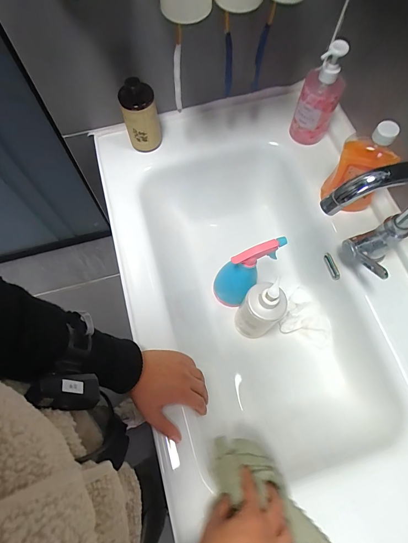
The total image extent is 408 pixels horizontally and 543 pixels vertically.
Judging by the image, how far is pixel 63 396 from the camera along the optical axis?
0.307 m

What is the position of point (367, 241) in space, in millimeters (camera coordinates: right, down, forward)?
(256, -47, 485)

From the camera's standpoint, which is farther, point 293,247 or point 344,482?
point 293,247

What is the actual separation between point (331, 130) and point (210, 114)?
24.8 cm

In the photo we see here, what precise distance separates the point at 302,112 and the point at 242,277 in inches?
12.98

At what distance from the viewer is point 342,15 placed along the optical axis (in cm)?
56.9

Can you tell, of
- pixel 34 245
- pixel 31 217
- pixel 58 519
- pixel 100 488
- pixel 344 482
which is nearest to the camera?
pixel 58 519

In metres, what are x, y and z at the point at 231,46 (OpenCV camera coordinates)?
(0.041, -0.339, 0.466)

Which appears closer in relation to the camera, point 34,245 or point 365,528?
point 365,528

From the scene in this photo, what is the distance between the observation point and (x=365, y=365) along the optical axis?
554 millimetres

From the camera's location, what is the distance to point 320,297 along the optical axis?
0.645 m

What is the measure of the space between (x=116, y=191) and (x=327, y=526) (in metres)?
0.653

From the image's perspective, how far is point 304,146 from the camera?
64.1 cm

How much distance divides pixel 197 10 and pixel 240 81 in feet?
0.639

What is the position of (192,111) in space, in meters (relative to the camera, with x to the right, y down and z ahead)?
(-0.025, -0.338, 0.652)

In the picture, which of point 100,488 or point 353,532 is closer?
point 100,488

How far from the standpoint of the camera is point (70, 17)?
1.388 feet

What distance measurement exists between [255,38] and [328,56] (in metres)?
0.125

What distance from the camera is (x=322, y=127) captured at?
0.605 metres

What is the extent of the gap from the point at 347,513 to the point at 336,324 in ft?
1.004

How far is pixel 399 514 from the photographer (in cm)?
42.1

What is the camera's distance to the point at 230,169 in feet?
2.186

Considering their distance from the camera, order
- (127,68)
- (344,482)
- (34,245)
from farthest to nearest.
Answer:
(34,245), (127,68), (344,482)
